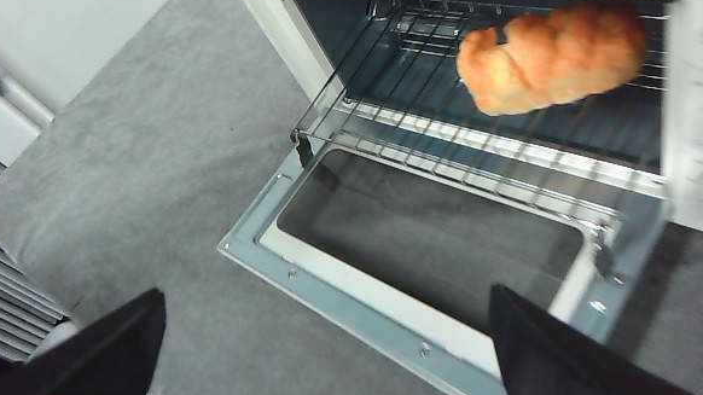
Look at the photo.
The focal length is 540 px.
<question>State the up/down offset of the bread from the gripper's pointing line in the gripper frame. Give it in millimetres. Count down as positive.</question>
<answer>-22</answer>
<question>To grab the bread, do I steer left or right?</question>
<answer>right</answer>
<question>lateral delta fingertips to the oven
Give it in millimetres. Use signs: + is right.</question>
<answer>+71</answer>
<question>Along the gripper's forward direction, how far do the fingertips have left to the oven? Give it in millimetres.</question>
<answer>310</answer>
